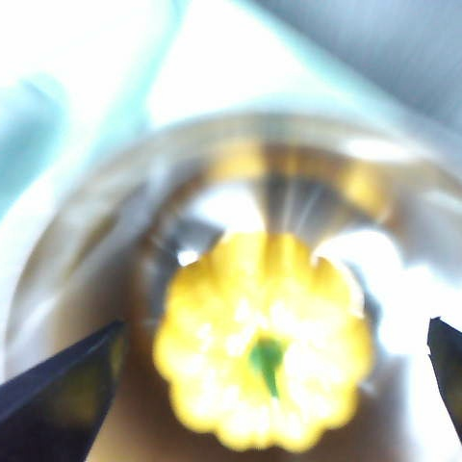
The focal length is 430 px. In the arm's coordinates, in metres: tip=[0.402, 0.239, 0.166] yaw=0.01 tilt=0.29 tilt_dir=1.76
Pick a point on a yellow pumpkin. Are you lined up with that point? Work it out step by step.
Yellow pumpkin: pixel (265, 336)
Where the gripper would land: (283, 309)
Error right in the image ≈ -0.006 m
Error up in the image ≈ -0.009 m
Image right, in the arm's axes = (cos(yaw), sin(yaw)) = (cos(0.01), sin(0.01)) = (1.000, 0.010)
Image up, in the arm's axes = (-sin(yaw), cos(yaw)) = (-0.010, 1.000)
Move = error right × image right + error up × image up = -0.006 × (1.000, 0.010) + (-0.009) × (-0.010, 1.000) = (-0.006, -0.009) m
New position = tip + move = (0.402, 0.239) + (-0.006, -0.009) = (0.396, 0.230) m
Length of the move = √((-0.006)² + (-0.009)²) = 0.011 m
Lined up (within 0.02 m)? 0.011 < 0.02, so yes
